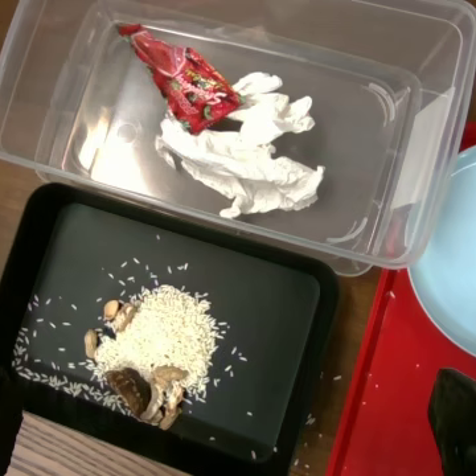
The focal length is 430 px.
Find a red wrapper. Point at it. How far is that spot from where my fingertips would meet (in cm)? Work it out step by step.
Where the fingertips would meet: at (221, 391), depth ~ 9.5 cm
Red wrapper: at (202, 98), depth ~ 36.2 cm
Forward = object depth - fingertip depth = 36.2 - 9.5 = 26.7 cm
Right of the fingertips ~ -1.8 cm
Down from the fingertips ~ -15.2 cm
Distance = sqrt(forward**2 + right**2 + down**2) = sqrt(26.7**2 + (-1.8)**2 + (-15.2)**2) = 30.8 cm
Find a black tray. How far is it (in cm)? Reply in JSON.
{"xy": [85, 233], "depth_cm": 39.2}
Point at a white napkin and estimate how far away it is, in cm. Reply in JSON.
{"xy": [270, 184], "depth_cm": 35.0}
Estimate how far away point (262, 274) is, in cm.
37.4
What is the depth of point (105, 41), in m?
0.411
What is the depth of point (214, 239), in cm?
37.6
